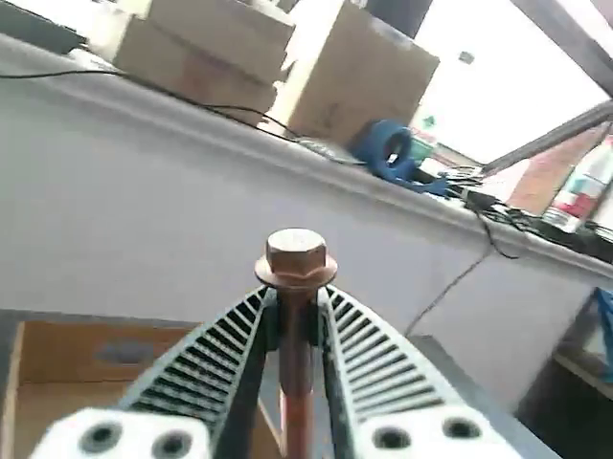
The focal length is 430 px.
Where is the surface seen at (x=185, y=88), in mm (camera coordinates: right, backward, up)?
(-120, -429, 140)

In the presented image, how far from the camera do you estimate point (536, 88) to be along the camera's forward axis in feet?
6.192

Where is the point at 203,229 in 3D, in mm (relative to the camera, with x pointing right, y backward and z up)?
(-124, -524, -1)

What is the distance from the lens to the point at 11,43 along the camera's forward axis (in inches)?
13.92

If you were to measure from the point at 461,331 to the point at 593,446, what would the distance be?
2.010 feet

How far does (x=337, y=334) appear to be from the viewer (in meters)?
0.101

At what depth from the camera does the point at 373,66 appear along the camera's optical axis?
0.557m

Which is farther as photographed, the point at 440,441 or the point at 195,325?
the point at 195,325

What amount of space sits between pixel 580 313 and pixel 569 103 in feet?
4.300

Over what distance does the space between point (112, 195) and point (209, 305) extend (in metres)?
0.193

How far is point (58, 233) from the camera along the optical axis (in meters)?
0.453

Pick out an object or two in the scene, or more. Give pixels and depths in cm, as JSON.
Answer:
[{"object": "copper bolt", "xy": [296, 261], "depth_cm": 11.5}]

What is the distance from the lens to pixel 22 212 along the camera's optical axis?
0.429 m

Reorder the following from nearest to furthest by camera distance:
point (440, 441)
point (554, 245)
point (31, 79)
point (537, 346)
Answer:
point (440, 441) < point (31, 79) < point (554, 245) < point (537, 346)

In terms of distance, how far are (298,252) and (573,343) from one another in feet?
4.070

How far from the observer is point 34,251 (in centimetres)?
44.9

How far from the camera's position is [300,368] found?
13.2 cm

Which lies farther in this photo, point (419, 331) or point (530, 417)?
point (530, 417)
